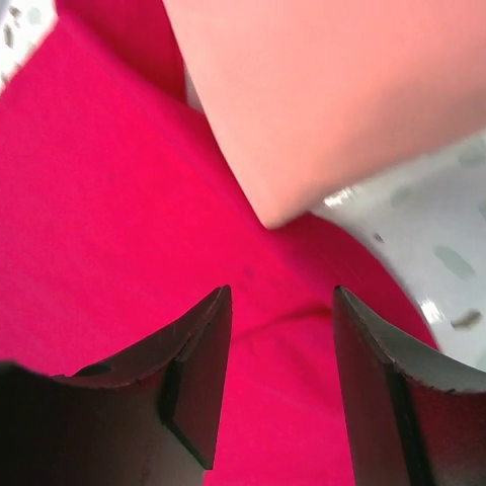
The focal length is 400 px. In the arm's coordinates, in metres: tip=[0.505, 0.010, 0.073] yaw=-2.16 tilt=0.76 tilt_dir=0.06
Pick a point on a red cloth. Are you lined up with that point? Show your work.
Red cloth: pixel (101, 213)
Going straight down, the gripper lands at: (324, 266)
Offset right in the picture: about -0.177 m
Offset up in the picture: about 0.004 m
Picture right, in the arm's axes = (cos(yaw), sin(yaw)) = (cos(-2.16), sin(-2.16)) = (-0.556, -0.831)
Picture up, in the arm's axes = (-sin(yaw), cos(yaw)) = (0.831, -0.556)
Move = offset right * picture right + offset up * picture up = -0.177 * (-0.556, -0.831) + 0.004 * (0.831, -0.556) = (0.102, 0.145) m
Target = tip + move = (0.505, 0.010) + (0.102, 0.145) = (0.607, 0.155) m
Length of the move = sqrt(0.102^2 + 0.145^2) = 0.177 m
Lined up (within 0.02 m)? 0.177 >= 0.02, so no
